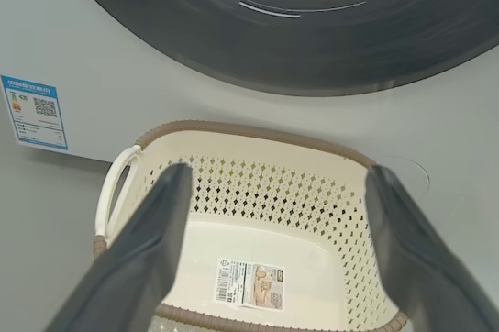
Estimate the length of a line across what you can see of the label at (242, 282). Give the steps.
Actual size ~ 7.7 cm
Edges: (216, 279), (283, 289)
Size in the image = sqrt((283 - 216)**2 + (289 - 279)**2) = 68 px
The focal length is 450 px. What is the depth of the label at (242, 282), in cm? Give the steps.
Distance = focal length * actual size / size in the image = 450 * 7.7 / 68 = 51.0 cm
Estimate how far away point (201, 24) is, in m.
0.397
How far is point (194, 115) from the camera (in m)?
0.513
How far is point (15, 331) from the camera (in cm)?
43.9
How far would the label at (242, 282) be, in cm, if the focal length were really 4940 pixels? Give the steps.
Distance = focal length * actual size / size in the image = 4940 * 7.7 / 68 = 559.4 cm
